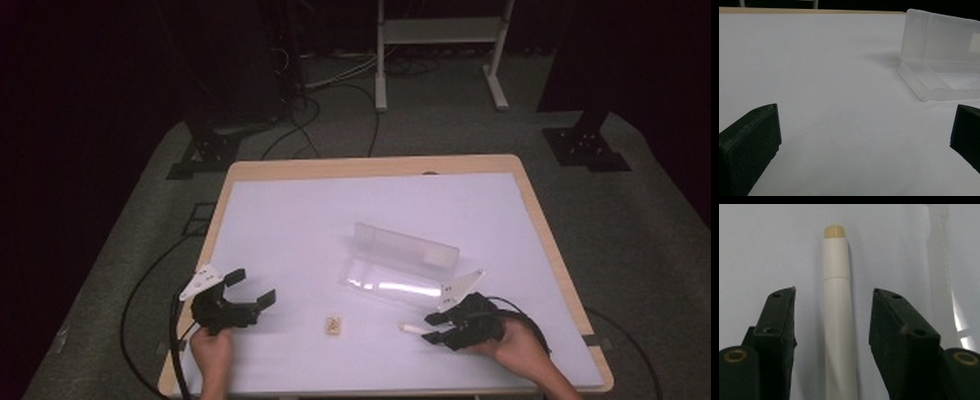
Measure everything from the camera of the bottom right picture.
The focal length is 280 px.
I need the actual distance from pixel (852, 231) to pixel (940, 302), not the on-screen one. Answer in inches. Roughly is fine. 2 in.
What is the depth value of pixel (852, 231), in inches? Roughly is fine. 6 in.
Depth estimate for pixel (940, 302), please. Answer in inches. Roughly is fine. 5 in.
The white pen located at (837, 328) — depth, in inches? Roughly is fine. 5 in.
Quick one: depth of pixel (807, 232), in inches? Roughly is fine. 6 in.
How far apart are the white pen located at (837, 328) and pixel (807, 232) in real space, point to point, in inches? Roughly is fine. 2 in.
How far apart, point to point, are pixel (818, 217) and pixel (759, 308), in inches? Roughly is fine. 2 in.
In the actual world, pixel (817, 330) is how far from pixel (727, 227), in inches? Roughly is fine. 3 in.
